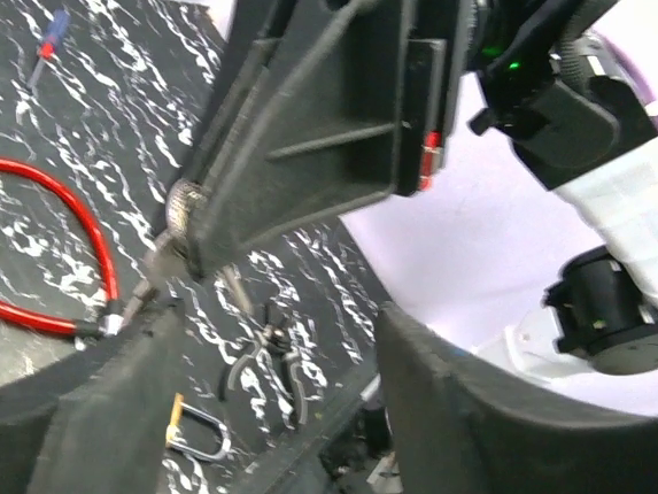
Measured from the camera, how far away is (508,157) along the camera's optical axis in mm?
772

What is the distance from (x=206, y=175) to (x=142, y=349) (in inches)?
1.86

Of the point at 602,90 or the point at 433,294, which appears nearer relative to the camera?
the point at 602,90

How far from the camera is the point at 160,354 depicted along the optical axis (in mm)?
121

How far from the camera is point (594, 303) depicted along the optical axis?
42.6cm

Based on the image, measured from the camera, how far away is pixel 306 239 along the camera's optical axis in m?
0.809

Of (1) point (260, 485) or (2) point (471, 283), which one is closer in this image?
(1) point (260, 485)

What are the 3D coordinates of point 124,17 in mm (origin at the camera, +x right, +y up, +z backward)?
(-323, 362, -756)

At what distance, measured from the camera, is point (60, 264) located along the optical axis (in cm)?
49.4

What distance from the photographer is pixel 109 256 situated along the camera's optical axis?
528 mm

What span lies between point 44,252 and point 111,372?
18.65 inches

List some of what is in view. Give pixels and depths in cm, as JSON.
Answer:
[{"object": "screwdriver", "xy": [47, 45], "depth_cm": 60.8}]

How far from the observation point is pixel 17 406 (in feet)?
0.217

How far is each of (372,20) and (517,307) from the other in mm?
765

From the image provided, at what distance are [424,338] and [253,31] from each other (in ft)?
0.316

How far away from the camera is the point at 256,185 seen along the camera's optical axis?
13.4 centimetres

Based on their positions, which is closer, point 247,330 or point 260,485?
point 260,485

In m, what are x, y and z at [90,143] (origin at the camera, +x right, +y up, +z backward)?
(-0.298, 0.130, -0.594)
